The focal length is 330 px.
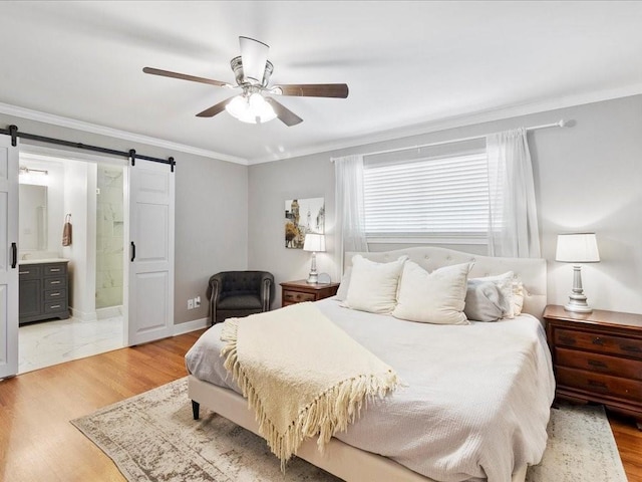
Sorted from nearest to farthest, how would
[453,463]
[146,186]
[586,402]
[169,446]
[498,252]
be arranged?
[453,463]
[169,446]
[586,402]
[498,252]
[146,186]

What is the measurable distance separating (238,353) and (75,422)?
1.42m

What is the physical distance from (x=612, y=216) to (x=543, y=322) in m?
1.02

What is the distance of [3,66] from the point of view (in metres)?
2.35

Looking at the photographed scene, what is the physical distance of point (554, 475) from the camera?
1836 mm

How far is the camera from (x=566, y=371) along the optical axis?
8.26 feet

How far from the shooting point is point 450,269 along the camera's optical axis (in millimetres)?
2715

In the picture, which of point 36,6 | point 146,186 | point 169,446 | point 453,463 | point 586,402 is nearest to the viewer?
point 453,463

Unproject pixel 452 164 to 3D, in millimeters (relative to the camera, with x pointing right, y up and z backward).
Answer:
(1360, 791, -3428)

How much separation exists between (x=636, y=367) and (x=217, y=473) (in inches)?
110

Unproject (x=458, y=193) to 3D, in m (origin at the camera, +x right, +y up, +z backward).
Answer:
(1.41, 0.49, -3.39)

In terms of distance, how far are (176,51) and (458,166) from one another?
2691 mm

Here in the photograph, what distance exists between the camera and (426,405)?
1.38 metres

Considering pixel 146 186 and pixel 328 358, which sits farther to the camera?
pixel 146 186

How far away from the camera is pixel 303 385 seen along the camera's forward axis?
167cm

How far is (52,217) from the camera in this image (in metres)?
5.61

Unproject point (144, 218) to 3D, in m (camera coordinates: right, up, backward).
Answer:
(-2.14, 0.27, -4.04)

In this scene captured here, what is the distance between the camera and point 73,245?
5.33 metres

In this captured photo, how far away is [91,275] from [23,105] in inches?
110

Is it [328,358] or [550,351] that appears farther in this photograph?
[550,351]

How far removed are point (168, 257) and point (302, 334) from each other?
2814 mm

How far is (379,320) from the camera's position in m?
2.66

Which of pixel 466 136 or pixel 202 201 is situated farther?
pixel 202 201
